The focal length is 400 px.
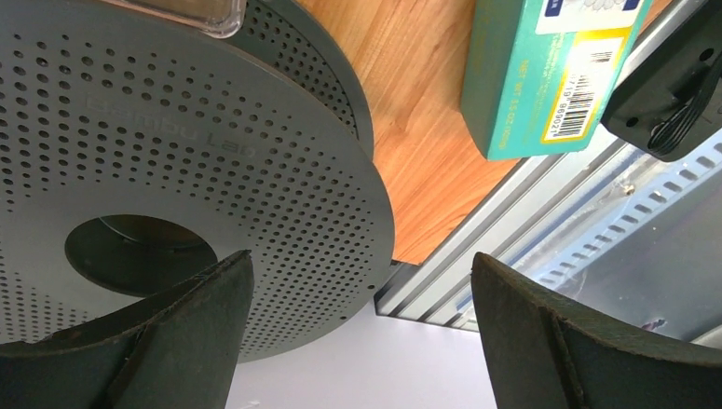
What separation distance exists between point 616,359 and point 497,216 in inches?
8.23

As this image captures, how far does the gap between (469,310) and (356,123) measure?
0.225m

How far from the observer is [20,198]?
128 millimetres

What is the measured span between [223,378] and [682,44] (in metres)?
0.239

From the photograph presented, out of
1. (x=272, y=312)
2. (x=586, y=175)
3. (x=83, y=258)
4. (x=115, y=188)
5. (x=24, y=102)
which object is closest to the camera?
(x=24, y=102)

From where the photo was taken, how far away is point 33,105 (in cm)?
10.6

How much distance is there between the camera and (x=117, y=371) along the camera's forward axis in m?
0.067

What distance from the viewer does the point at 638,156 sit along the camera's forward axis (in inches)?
9.41

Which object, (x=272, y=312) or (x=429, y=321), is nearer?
(x=272, y=312)

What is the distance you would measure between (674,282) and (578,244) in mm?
149

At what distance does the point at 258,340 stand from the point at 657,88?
0.244 m

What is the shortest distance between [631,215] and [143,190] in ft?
0.983

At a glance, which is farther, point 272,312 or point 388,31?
point 272,312

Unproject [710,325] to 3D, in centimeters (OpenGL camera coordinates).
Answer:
(39.5, -13.7, -44.1)

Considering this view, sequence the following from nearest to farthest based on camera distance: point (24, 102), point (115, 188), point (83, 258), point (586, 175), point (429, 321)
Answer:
1. point (24, 102)
2. point (115, 188)
3. point (83, 258)
4. point (586, 175)
5. point (429, 321)

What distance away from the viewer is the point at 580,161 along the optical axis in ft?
0.779

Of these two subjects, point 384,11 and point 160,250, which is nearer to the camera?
point 384,11

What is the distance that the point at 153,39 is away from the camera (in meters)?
0.098

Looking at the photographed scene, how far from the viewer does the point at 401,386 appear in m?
0.299

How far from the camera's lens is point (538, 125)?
0.539ft

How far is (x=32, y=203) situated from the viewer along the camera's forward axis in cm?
13.0

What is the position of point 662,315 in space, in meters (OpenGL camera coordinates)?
(0.316, -0.116, -0.410)

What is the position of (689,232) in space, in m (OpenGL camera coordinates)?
(0.256, -0.022, -0.305)
